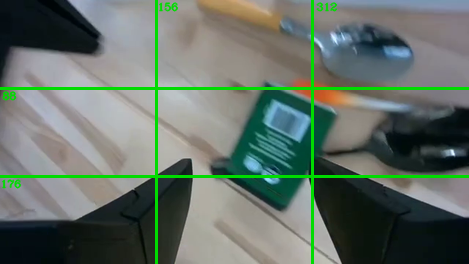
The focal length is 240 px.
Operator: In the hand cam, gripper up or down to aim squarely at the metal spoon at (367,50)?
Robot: up
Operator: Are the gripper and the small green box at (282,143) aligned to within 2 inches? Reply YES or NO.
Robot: YES
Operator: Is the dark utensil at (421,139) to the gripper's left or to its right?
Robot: right
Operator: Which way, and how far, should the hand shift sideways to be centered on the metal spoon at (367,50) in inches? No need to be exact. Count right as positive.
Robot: 3
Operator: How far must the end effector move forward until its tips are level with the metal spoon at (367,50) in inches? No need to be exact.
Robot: 3
